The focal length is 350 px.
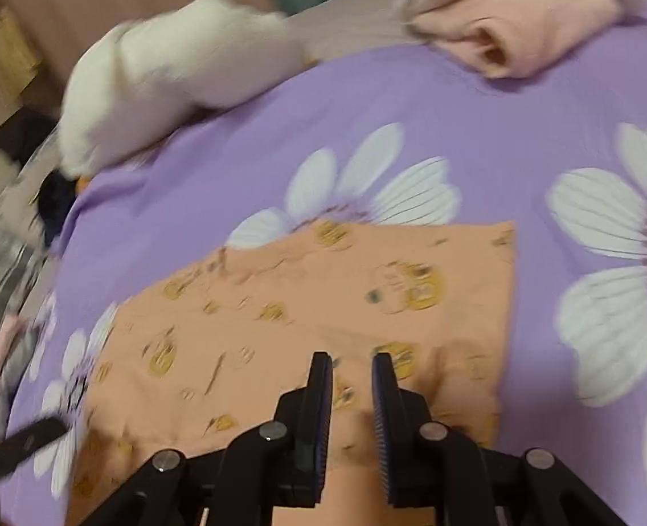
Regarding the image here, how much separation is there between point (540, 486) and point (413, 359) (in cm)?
13.0

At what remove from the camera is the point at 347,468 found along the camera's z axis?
16.0cm

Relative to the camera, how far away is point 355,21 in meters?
0.543

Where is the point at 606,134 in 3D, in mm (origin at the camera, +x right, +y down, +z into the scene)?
(215, -104, 192)

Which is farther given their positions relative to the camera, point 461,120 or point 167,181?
point 167,181

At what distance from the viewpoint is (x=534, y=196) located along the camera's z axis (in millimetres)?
205

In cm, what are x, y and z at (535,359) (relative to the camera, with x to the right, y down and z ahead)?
(10.9, 5.0, 15.2)

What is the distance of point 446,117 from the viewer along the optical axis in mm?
276

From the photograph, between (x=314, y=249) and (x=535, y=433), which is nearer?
(x=535, y=433)

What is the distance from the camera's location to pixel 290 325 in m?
0.241

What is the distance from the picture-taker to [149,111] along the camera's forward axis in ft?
1.275

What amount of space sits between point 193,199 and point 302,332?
0.268m

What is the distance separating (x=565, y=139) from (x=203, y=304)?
1.087 ft

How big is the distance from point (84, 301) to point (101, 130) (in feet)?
0.809

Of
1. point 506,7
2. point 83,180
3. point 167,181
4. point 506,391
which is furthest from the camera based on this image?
point 83,180

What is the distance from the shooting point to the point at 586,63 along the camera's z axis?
0.709 ft

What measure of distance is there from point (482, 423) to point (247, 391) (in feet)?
0.492

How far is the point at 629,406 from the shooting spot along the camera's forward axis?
0.109 metres

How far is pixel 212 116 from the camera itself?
42.1 centimetres

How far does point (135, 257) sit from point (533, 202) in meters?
0.457

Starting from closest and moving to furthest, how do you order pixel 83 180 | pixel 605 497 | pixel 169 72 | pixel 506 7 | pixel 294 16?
pixel 605 497, pixel 506 7, pixel 169 72, pixel 83 180, pixel 294 16

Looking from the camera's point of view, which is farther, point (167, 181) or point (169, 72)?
point (167, 181)

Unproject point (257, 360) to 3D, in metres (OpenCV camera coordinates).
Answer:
(-0.047, 0.067, 0.234)
